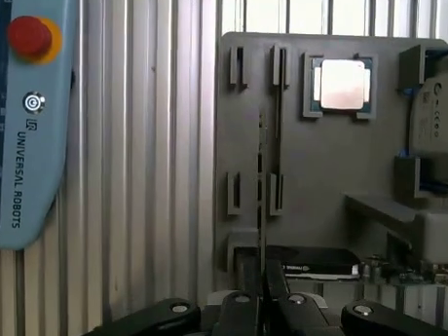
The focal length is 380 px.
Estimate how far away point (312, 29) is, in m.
0.35
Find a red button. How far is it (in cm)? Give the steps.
Position in the image: (29, 37)
Opposite edges: (15, 50), (42, 23)
Size in the image = sqrt((42 - 15)**2 + (50 - 23)**2) = 38 px
True size ~ 2.8 cm
Depth = focal length * true size / size in the image = 380 * 2.8 / 38 = 28.0 cm
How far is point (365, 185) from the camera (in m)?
0.35
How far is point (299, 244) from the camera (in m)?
0.35
